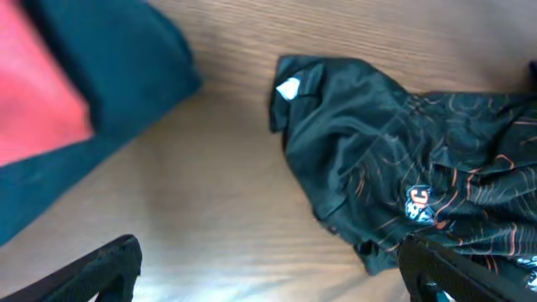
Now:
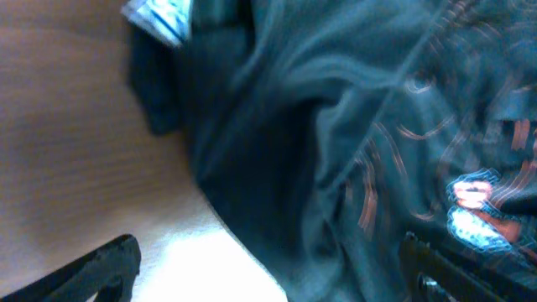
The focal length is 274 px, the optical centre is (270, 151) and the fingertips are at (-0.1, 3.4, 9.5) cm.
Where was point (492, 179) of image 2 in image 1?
[428, 191]
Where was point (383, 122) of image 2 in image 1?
[372, 151]
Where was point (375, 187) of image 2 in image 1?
[365, 179]
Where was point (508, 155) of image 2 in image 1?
[443, 187]
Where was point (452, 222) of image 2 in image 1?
[407, 209]
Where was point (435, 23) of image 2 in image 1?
[402, 110]
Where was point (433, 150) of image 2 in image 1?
[398, 171]
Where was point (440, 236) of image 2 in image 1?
[399, 214]
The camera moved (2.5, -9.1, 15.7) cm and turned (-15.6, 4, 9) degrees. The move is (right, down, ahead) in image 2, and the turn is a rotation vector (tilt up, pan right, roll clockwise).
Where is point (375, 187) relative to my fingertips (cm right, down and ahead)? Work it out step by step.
In image 1: (365, 179)
Lens distortion: small
With the camera's turn undone = (365, 179) rotated by (15.6, -4, -9) degrees = (343, 91)
Shift in y = 91 − 187 = -96 px
Pixels from centre = 91 − 151 = -60 px
Depth = (focal length × move down − pixels from centre × move ahead) ÷ shift = (274 × (-9.1) − (-60) × 15.7) ÷ (-96) = (-2493.4 − (-942)) ÷ (-96) = -1551.4 ÷ (-96) = 16.2 cm
Right of the camera = (x − centre x) × depth ÷ focal length = (375 − 270) × 16.2 ÷ 274 = 6.2 cm
Down from the camera = (y − centre y) × depth ÷ focal length = (187 − 151) × 16.2 ÷ 274 = 2.1 cm
From the fingertips = (right, down, depth) − fingertips = (6.2, 2.1, 16.2) − (-0.1, 3.4, 9.5) = (6.3, -1.3, 6.7) cm
Between the fingers? no
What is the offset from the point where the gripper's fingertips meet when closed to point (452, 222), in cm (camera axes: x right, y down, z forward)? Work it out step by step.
In image 1: (407, 209)
Lens distortion: small
With the camera's turn undone = (407, 209) rotated by (15.6, -4, -9) degrees = (384, 113)
Shift in y = 113 − 222 = -109 px
Pixels from centre = 113 − 151 = -38 px
Depth = (focal length × move down − pixels from centre × move ahead) ÷ shift = (274 × (-9.1) − (-38) × 15.7) ÷ (-109) = (-2493.4 − (-596.6)) ÷ (-109) = -1896.8 ÷ (-109) = 17.4 cm
Right of the camera ≈ 11.8 cm
Down from the camera ≈ 4.6 cm
From the fingertips = (right, down, depth) − fingertips = (11.8, 4.6, 17.4) − (-0.1, 3.4, 9.5) = (11.9, 1.2, 7.9) cm
Between the fingers? no
